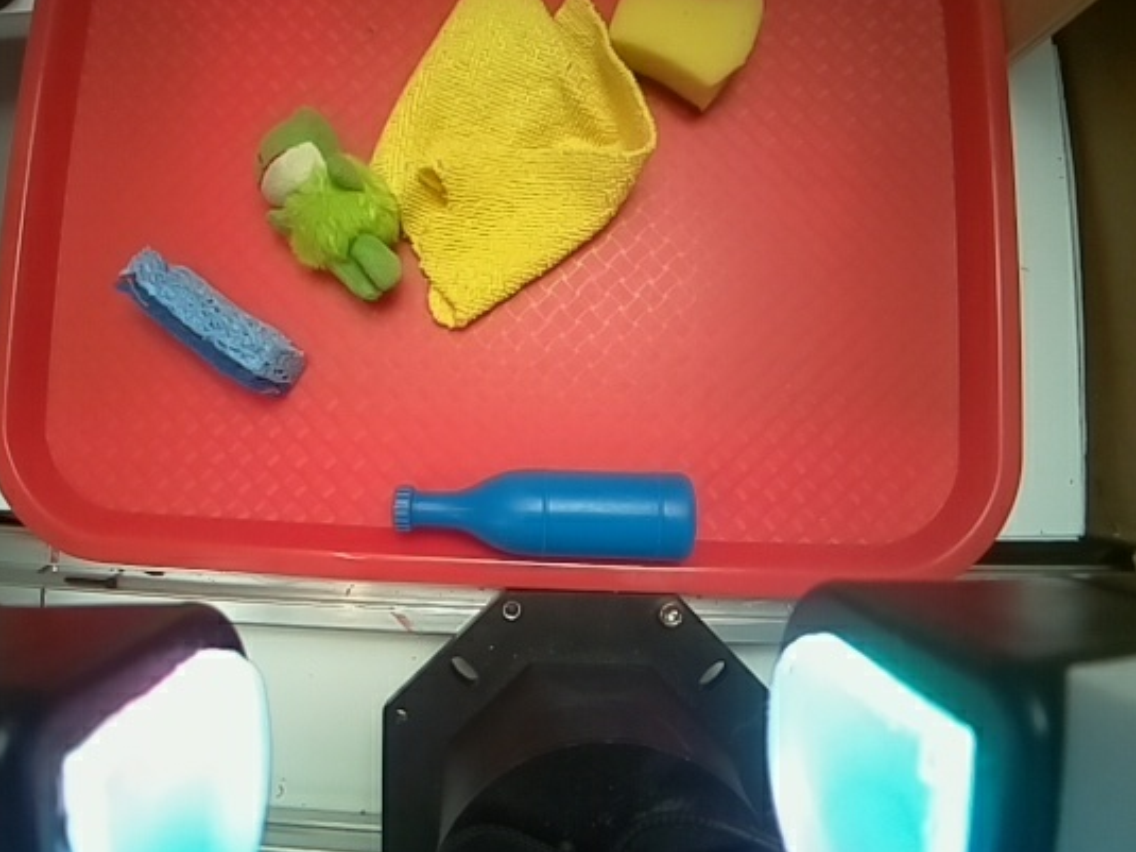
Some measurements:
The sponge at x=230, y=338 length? 75 mm
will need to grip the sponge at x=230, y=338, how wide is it 23 mm
